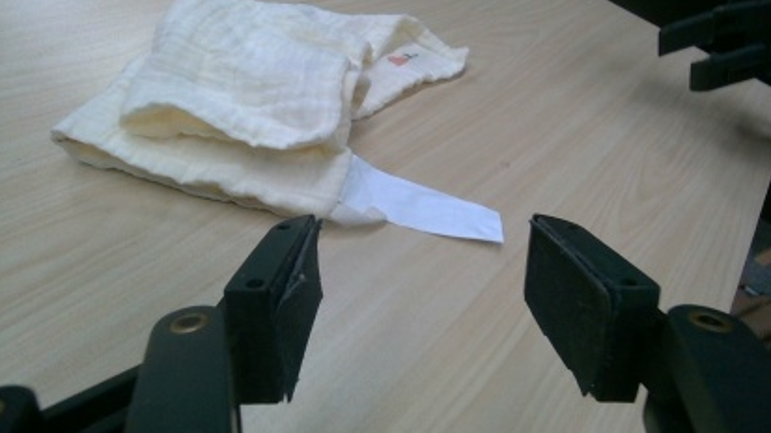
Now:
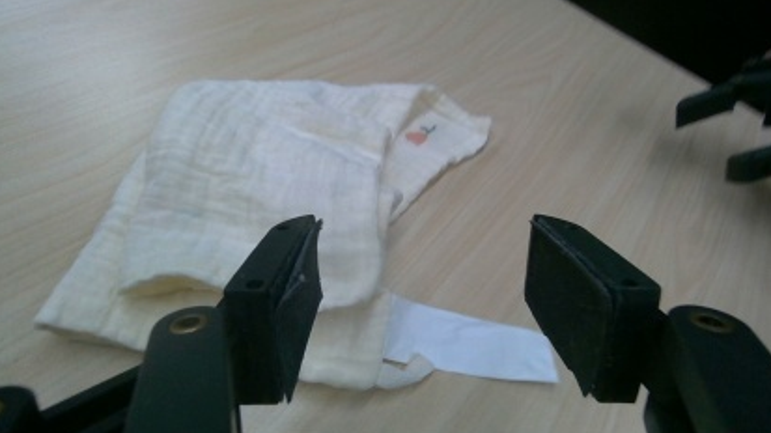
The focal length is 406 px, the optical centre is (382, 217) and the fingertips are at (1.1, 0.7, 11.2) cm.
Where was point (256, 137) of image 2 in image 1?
[249, 35]
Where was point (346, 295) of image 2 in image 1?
[307, 135]
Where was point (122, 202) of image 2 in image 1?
[132, 70]
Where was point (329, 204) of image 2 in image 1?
[302, 74]
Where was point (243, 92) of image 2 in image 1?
[243, 5]
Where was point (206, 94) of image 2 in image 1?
out of view
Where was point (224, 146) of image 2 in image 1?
[220, 33]
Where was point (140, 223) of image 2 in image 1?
[142, 77]
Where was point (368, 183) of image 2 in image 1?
[338, 62]
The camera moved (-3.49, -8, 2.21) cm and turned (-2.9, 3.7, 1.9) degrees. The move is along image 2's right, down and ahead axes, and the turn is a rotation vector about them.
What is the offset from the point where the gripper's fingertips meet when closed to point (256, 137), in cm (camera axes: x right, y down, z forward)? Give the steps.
In image 1: (249, 35)
Lens distortion: small
With the camera's turn undone = (249, 35) rotated by (2.9, -3.7, -1.9) degrees = (209, 10)
Disparity in y = 10 − 137 = -127 px
Pixels from centre = 10 − 217 = -207 px
Depth = (focal length × move down − pixels from centre × move ahead) / disparity = (406 × (-8) − (-207) × 2.21) / (-127) = (-3248 − (-457.47)) / (-127) = -2790.53 / (-127) = 22.0 cm
Right of the camera = (x − centre x) × depth / focal length = (256 − 382) × 22.0 / 406 = -6.8 cm
Down from the camera = (y − centre y) × depth / focal length = (137 − 217) × 22.0 / 406 = -4.3 cm
Offset = (right, down, depth) − fingertips = (-6.8, -4.3, 22.0) − (1.1, 0.7, 11.2) = (-7.9, -5.0, 10.8) cm
Would closing now pinch that exact spot? no
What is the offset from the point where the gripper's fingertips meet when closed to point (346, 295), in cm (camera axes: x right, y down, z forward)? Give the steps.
In image 1: (307, 135)
Lens distortion: small
With the camera's turn undone = (307, 135) rotated by (2.9, -3.7, -1.9) degrees = (275, 115)
Disparity in y = 115 − 295 = -180 px
Pixels from centre = 115 − 217 = -102 px
Depth = (focal length × move down − pixels from centre × move ahead) / disparity = (406 × (-8) − (-102) × 2.21) / (-180) = (-3248 − (-225.42)) / (-180) = -3022.58 / (-180) = 16.8 cm
Right of the camera = (x − centre x) × depth / focal length = (346 − 382) × 16.8 / 406 = -1.5 cm
Down from the camera = (y − centre y) × depth / focal length = (295 − 217) × 16.8 / 406 = 3.2 cm
Offset = (right, down, depth) − fingertips = (-1.5, 3.2, 16.8) − (1.1, 0.7, 11.2) = (-2.6, 2.5, 5.6) cm
Would closing now pinch that exact spot? no
